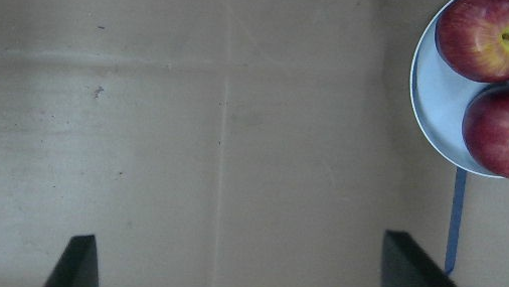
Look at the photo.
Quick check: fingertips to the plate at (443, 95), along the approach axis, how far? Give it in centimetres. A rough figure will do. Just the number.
27
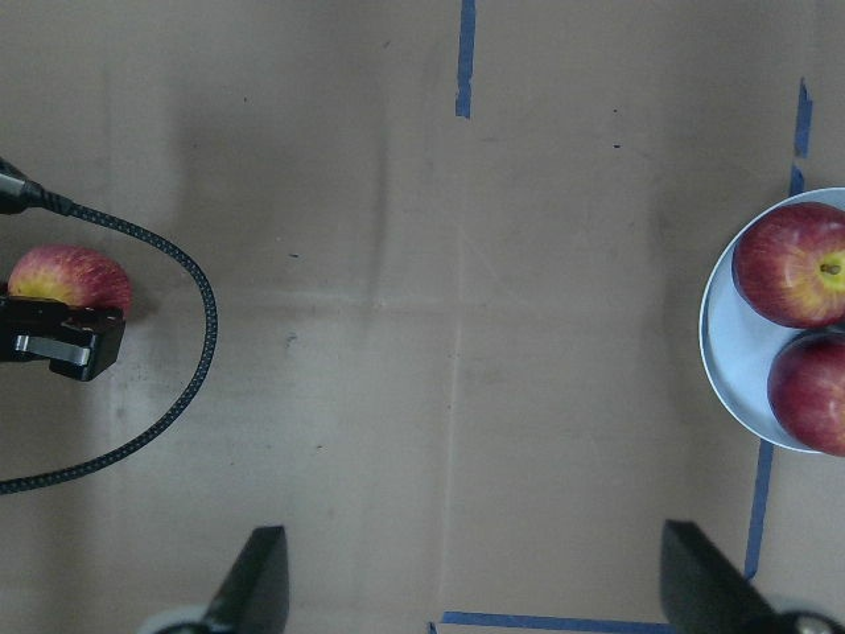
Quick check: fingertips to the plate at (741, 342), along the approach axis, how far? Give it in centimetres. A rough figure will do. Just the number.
27
